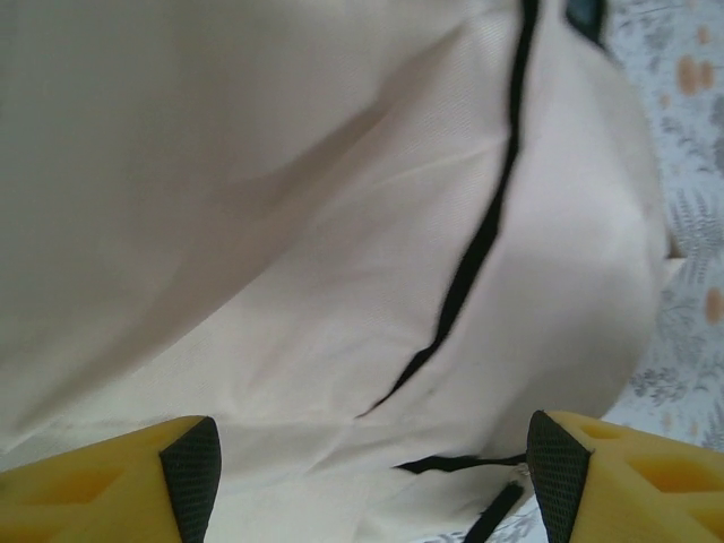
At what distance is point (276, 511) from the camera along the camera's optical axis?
7.37 inches

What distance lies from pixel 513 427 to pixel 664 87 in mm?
362

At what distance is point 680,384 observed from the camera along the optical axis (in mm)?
434

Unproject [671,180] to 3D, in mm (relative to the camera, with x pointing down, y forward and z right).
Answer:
(-88, 416, 291)

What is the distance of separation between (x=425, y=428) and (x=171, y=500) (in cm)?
15.6

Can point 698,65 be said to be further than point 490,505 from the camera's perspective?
Yes

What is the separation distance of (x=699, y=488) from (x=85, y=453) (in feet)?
0.32

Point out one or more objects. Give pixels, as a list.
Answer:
- cloth (284,226)

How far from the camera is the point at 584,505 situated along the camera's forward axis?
0.235 feet

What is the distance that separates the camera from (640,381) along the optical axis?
1.295 ft

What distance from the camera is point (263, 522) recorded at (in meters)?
0.18

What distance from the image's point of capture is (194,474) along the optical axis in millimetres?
82

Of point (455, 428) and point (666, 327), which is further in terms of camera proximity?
point (666, 327)

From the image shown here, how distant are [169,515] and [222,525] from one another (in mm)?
124

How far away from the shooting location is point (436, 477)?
22.6cm

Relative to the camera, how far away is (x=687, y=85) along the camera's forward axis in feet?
1.40

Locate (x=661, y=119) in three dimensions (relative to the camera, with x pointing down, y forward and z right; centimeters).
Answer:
(-14.2, 40.4, 27.4)

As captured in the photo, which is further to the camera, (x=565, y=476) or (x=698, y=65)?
(x=698, y=65)
